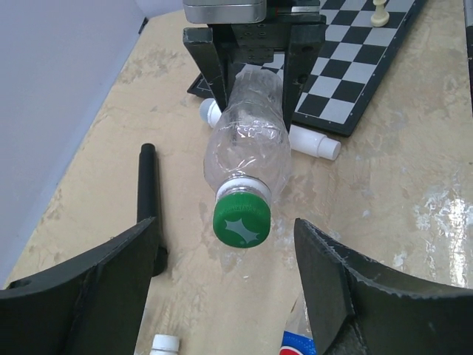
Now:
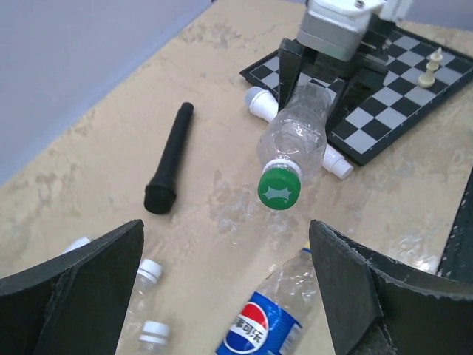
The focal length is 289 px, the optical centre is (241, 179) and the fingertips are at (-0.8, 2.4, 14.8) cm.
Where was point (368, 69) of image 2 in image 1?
[299, 24]
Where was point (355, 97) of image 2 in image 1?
[301, 64]
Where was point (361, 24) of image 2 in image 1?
out of view
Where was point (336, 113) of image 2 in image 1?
[287, 92]
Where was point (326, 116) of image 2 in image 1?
[279, 101]
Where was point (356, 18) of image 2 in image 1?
out of view
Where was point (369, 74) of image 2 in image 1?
[303, 30]
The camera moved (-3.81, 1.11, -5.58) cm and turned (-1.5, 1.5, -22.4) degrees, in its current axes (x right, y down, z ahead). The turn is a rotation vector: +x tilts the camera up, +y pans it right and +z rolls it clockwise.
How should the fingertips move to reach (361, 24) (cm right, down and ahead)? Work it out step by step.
Same point in image 1: out of view, so can't triangulate
Estimated depth ≈ 18.1 cm
Right of the camera ≈ 7.6 cm
Down from the camera ≈ -9.9 cm
From the fingertips = (right, down, depth) - fingertips = (7.6, -9.9, 18.1) - (-0.8, 2.4, 14.8) = (8.4, -12.3, 3.3) cm
Between the fingers? no
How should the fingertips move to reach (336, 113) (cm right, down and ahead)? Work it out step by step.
Same point in image 1: (287, 92)
Lens distortion: small
Corrected for the turn = (287, 92) rotated by (1.5, -1.5, 22.4) degrees = (311, 107)
Parallax in x = 311 - 336 = -25 px
Pixels from centre = 311 - 241 = 70 px
Depth = (focal length · move right - pixels from centre · move ahead) / parallax = (289 · (-3.81) - 70 · (-5.58)) / (-25) = (-1101.09 - (-390.6)) / (-25) = -710.49 / (-25) = 28.4 cm
Right of the camera = (x - centre x) · depth / focal length = (336 - 241) · 28.4 / 289 = 9.3 cm
Down from the camera = (y - centre y) · depth / focal length = (113 - 179) · 28.4 / 289 = -6.5 cm
From the fingertips = (right, down, depth) - fingertips = (9.3, -6.5, 28.4) - (-0.8, 2.4, 14.8) = (10.1, -8.9, 13.6) cm
Between the fingers? no
